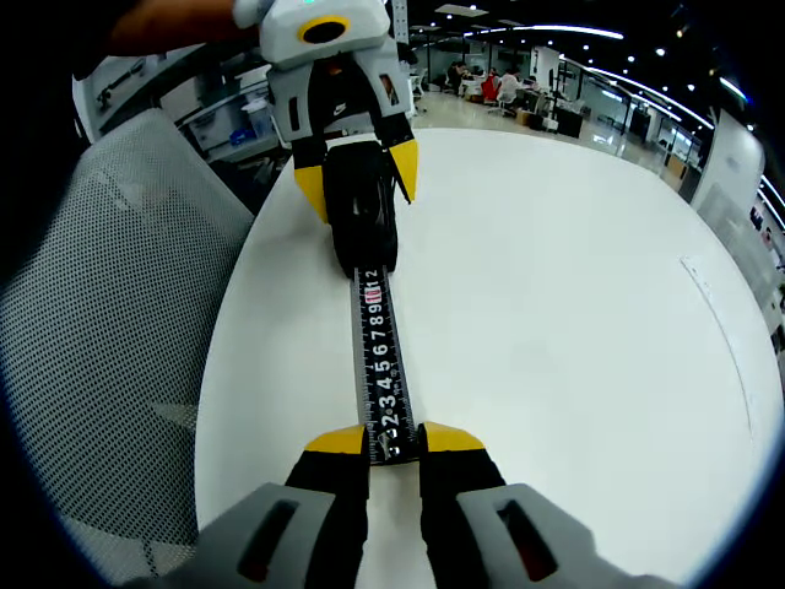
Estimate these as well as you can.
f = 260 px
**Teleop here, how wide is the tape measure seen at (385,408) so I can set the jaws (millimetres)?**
24 mm.

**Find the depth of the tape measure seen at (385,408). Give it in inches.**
4.8 in.

